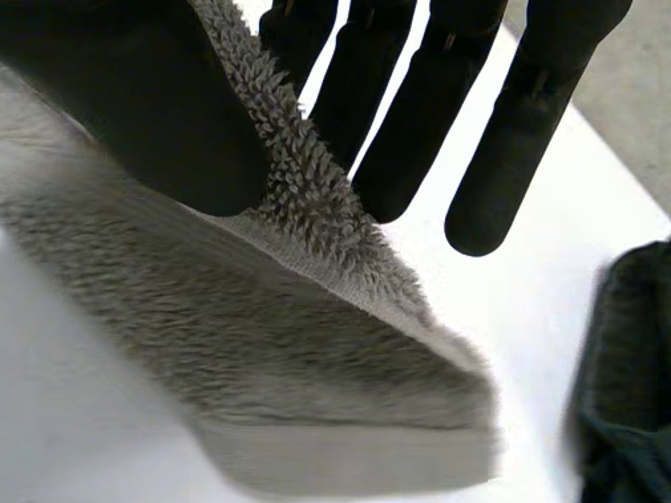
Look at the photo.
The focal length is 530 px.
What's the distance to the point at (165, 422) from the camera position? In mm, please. 143 millimetres
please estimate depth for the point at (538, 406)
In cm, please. 25.0 centimetres
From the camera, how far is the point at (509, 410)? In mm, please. 236 millimetres
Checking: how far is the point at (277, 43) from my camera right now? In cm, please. 12.8 centimetres
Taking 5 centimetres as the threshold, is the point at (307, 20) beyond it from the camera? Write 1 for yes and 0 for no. 1
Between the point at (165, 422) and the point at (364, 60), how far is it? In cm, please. 11.0 centimetres
